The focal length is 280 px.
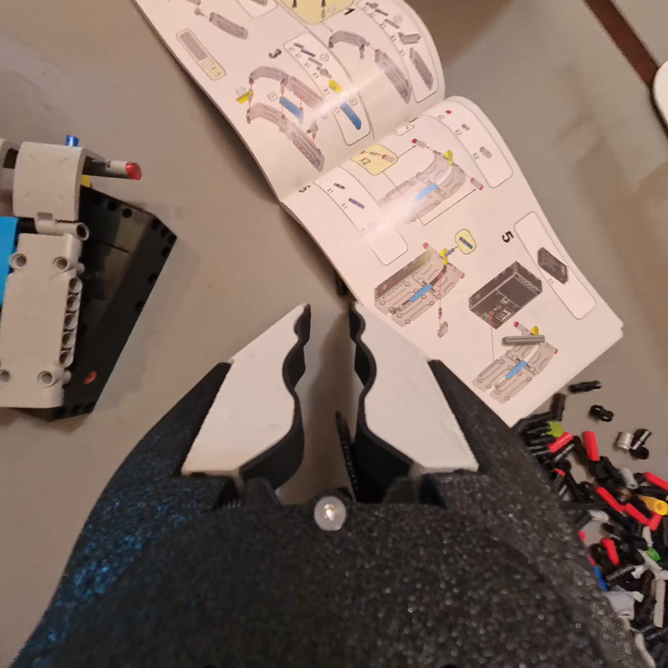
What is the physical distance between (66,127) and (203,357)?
0.509ft

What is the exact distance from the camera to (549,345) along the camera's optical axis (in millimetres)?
167

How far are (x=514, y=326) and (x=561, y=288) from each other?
40 millimetres

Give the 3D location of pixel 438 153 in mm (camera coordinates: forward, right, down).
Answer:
(162, 60, -104)

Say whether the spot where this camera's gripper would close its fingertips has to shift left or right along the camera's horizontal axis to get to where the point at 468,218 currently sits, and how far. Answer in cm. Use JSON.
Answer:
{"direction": "right", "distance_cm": 7.9}

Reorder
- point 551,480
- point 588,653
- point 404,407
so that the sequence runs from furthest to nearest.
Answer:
point 551,480 > point 404,407 > point 588,653

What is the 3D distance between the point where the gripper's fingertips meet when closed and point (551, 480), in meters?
0.15

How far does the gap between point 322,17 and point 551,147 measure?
6.46 inches

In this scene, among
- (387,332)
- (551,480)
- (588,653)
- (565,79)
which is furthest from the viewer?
(565,79)

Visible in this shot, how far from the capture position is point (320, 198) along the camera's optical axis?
6.18 inches

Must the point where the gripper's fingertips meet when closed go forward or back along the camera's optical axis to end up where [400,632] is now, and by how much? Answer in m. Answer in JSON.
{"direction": "back", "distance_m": 0.113}

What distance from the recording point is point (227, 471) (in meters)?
0.06

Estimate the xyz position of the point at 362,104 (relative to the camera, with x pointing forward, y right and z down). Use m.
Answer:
(0.160, 0.016, -0.131)

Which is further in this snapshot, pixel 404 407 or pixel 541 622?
pixel 404 407

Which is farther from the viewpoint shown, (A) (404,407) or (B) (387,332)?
(B) (387,332)

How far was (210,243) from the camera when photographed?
0.16 metres

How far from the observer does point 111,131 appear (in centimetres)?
16.3

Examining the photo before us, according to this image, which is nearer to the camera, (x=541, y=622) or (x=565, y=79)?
(x=541, y=622)

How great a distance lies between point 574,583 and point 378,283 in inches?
5.13

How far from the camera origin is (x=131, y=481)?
60mm

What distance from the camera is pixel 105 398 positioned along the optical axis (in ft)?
0.48

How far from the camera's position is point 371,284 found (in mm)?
155

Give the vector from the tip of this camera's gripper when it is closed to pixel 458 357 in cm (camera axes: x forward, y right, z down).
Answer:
(0.9, 7.2, 2.9)

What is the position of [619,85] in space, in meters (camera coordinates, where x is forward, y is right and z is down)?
(0.193, 0.197, -0.172)

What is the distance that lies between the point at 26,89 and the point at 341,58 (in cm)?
18.2

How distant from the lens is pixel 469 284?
0.538 feet

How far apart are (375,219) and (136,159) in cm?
14.3
